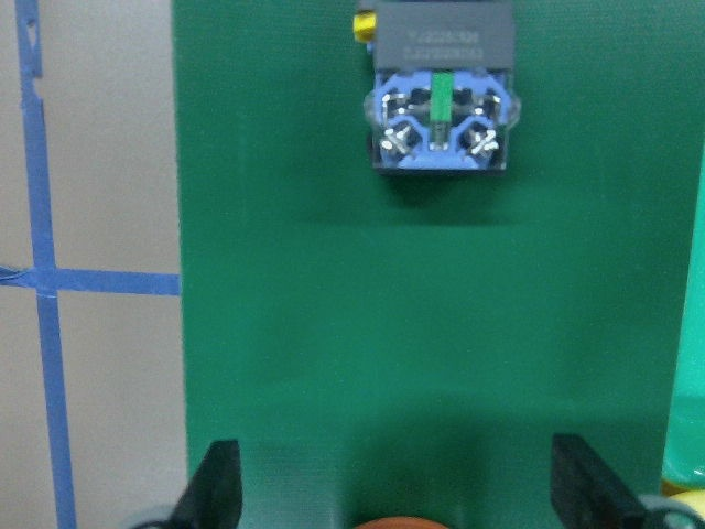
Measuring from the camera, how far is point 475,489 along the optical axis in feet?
0.53

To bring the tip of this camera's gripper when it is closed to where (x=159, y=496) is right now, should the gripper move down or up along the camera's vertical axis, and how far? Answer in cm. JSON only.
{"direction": "down", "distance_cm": 5.6}

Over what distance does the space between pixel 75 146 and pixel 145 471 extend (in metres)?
0.15

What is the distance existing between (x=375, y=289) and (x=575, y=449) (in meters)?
0.07

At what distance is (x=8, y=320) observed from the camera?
238 millimetres

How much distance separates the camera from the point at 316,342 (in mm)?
157

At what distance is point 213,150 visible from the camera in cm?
14.9

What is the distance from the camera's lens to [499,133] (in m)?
0.13

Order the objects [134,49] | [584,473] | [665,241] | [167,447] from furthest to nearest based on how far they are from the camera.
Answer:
[167,447] → [134,49] → [665,241] → [584,473]

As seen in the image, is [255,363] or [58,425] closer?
[255,363]

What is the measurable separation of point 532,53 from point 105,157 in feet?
0.58

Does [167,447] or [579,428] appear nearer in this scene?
[579,428]

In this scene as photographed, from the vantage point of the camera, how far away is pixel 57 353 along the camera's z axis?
0.787 ft

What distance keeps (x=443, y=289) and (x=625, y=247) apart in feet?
0.17

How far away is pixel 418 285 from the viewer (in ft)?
0.50

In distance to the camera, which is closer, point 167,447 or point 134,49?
point 134,49

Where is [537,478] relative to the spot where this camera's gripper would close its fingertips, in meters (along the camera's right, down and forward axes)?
(0.045, 0.009, 0.000)

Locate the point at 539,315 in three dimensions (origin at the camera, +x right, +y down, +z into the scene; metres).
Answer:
(0.054, 0.015, 0.151)

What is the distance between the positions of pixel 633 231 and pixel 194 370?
0.14 meters

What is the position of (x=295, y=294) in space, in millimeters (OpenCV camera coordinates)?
(-18, 9, 155)

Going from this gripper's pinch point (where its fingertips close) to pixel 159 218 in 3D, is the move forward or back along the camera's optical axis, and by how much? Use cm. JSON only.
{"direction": "forward", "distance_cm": 6.6}

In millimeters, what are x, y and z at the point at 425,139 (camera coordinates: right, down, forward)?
(17, -31, 125)

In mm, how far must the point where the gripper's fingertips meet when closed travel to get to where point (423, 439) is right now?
10

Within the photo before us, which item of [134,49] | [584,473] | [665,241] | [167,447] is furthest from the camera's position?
[167,447]

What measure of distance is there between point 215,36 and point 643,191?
12.8 centimetres

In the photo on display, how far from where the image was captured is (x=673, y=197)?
0.468 feet

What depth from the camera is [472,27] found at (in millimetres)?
120
